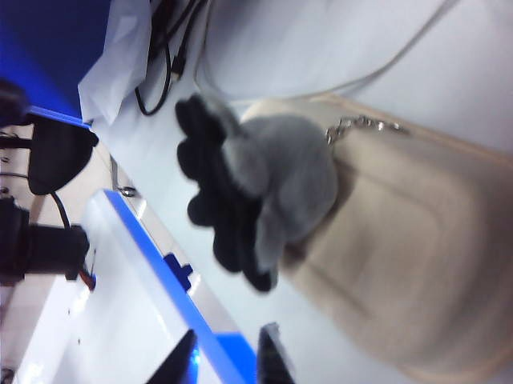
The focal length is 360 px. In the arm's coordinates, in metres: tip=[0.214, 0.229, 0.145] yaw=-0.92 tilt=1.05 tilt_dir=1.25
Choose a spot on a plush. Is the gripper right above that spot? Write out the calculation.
Plush: at (264, 174)
Spot straight below the gripper: (369, 318)
Error right in the picture ≈ -0.003 m
Error up in the picture ≈ 0.049 m
Picture right, in the arm's axes = (cos(yaw), sin(yaw)) = (cos(-0.92), sin(-0.92)) = (0.606, -0.796)
Picture up, in the arm's axes = (-sin(yaw), cos(yaw)) = (0.796, 0.606)
Move = error right × picture right + error up × picture up = -0.003 × (0.606, -0.796) + 0.049 × (0.796, 0.606) = (0.037, 0.032) m
Target = tip + move = (0.214, 0.229) + (0.037, 0.032) = (0.251, 0.261) m
Length of the move = √(0.037² + 0.032²) = 0.049 m
Lined up (within 0.02 m)? 0.049 ≥ 0.02, so no
